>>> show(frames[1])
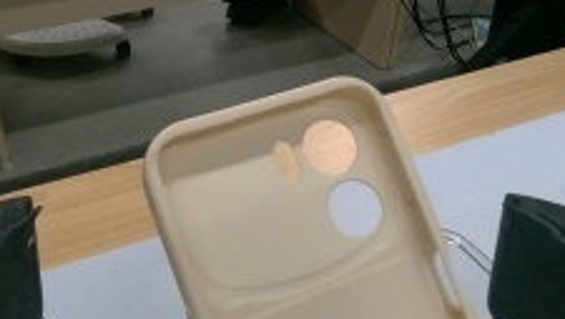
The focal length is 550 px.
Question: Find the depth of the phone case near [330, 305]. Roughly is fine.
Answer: 16 cm, roughly.

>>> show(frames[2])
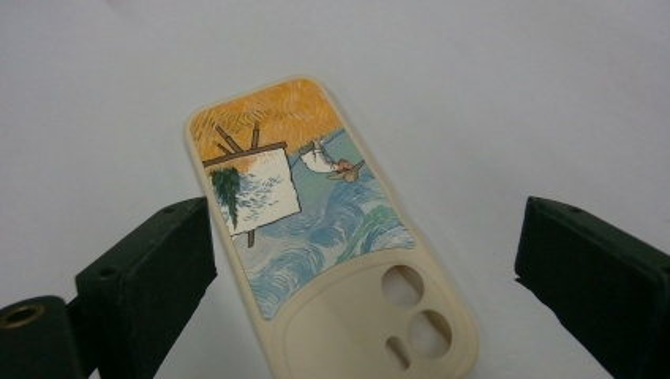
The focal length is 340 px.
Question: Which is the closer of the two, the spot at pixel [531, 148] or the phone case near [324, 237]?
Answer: The phone case near [324, 237] is the nearer one.

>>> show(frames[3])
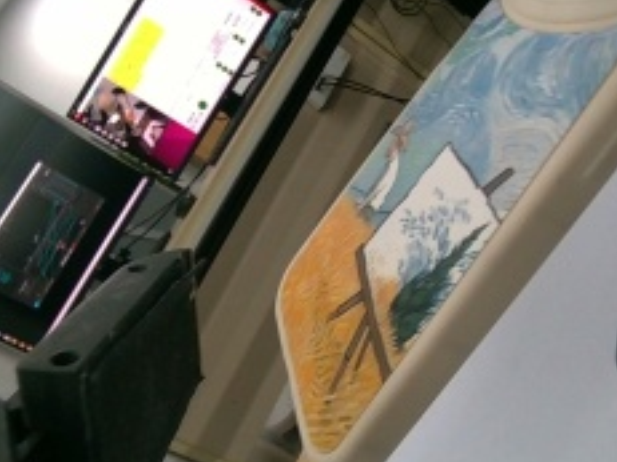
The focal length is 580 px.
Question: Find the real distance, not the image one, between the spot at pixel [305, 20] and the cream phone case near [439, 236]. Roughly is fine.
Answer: The distance is about 156 cm.

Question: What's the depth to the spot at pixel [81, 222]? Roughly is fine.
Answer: Depth: 172 cm.

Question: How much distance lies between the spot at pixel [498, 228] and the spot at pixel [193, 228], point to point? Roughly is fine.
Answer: It's about 134 cm.

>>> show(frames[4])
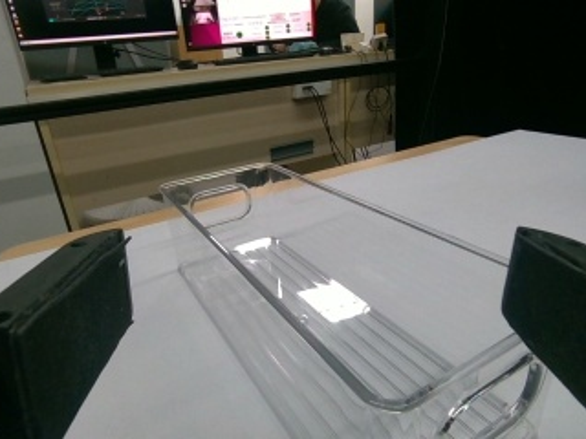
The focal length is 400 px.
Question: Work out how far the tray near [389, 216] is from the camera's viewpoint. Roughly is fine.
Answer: Close to 23 cm.

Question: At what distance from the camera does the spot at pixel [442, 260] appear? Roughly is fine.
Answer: It's 22 cm away.

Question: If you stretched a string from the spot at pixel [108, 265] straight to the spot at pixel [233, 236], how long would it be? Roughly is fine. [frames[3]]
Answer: Around 61 cm.

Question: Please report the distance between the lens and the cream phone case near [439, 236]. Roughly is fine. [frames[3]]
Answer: Roughly 12 cm.

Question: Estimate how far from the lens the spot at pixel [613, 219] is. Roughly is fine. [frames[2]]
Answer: About 17 cm from the camera.

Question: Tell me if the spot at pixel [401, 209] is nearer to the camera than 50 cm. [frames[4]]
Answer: yes

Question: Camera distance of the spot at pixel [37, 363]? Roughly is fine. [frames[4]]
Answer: Looks like 6 cm.

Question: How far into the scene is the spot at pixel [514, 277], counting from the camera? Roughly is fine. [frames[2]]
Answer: Somewhere near 16 cm.

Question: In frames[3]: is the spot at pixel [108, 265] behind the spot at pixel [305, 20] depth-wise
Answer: yes

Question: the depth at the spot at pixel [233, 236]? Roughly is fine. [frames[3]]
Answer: Around 146 cm.

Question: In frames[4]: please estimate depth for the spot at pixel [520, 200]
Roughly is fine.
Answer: Looks like 43 cm.

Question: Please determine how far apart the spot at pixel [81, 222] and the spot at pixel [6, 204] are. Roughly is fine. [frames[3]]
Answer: Roughly 20 cm.

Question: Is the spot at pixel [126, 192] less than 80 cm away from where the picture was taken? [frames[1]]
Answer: yes

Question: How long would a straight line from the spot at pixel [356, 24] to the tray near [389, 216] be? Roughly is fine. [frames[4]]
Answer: I get 246 cm.

